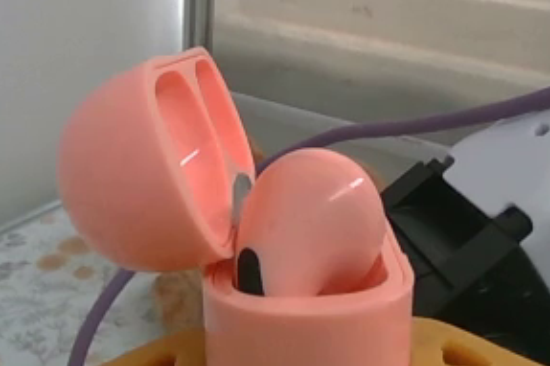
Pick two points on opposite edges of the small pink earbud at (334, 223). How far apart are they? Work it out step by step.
True size ~ 1.5 cm
Edges: (240, 223), (386, 223)
Size in the image = 386 - 240 = 146 px
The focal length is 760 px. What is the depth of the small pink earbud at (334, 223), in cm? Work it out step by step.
Depth = focal length * true size / size in the image = 760 * 1.5 / 146 = 7.8 cm
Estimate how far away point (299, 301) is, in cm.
7.0
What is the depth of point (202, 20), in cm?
102.5
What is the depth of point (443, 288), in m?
0.243
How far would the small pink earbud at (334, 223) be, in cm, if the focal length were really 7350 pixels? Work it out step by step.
Depth = focal length * true size / size in the image = 7350 * 1.5 / 146 = 75.5 cm
